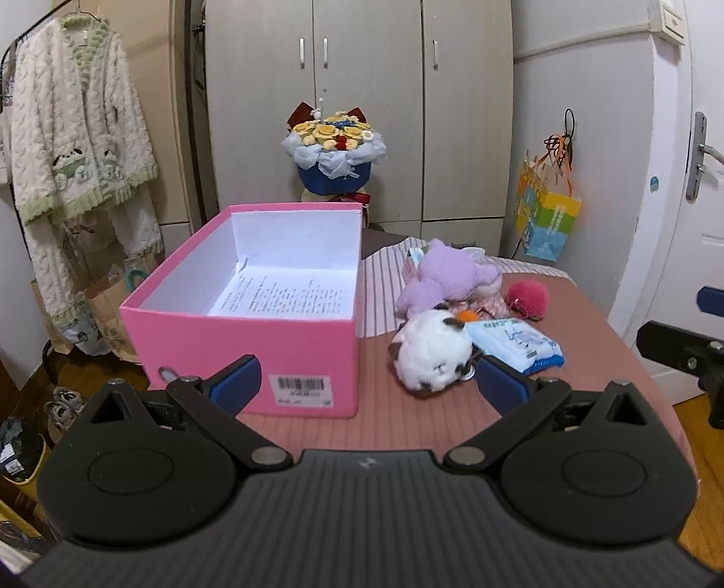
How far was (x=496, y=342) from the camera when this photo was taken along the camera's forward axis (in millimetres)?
291

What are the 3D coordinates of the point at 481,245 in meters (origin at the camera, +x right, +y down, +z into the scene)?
(0.462, -0.133, 1.288)

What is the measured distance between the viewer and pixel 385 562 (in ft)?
0.116

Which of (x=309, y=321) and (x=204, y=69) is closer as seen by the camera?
(x=309, y=321)

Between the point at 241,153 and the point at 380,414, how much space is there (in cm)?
97.6

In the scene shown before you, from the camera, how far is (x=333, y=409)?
272 mm

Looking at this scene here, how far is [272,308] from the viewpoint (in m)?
0.430

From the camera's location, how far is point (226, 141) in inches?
38.01

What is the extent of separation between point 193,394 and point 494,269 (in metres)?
0.348

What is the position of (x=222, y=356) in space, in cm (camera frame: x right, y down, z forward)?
(-11.3, 6.1, 24.5)

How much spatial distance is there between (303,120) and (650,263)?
3.190ft

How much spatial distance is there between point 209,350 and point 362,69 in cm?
99.4

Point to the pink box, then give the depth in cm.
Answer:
[254,335], 23.2 cm

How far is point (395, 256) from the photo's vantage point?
561 mm

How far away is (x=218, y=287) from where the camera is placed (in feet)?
1.464

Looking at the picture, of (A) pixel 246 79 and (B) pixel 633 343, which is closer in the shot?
(B) pixel 633 343

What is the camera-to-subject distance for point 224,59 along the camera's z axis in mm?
834
